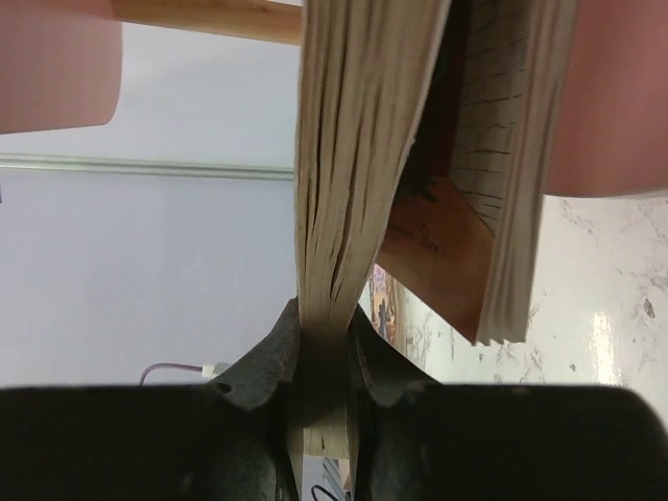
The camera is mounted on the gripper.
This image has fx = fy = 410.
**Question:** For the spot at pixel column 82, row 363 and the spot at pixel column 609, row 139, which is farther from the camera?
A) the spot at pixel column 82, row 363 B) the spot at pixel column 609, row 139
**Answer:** A

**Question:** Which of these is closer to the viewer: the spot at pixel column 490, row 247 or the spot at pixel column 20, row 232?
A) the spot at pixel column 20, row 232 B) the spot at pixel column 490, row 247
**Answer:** B

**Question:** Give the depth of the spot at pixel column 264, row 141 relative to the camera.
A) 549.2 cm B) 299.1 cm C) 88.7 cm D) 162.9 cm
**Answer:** C

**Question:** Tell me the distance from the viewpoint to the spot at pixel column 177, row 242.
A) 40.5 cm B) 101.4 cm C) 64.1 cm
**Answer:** B

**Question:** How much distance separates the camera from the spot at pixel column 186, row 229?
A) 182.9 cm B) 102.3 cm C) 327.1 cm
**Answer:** B

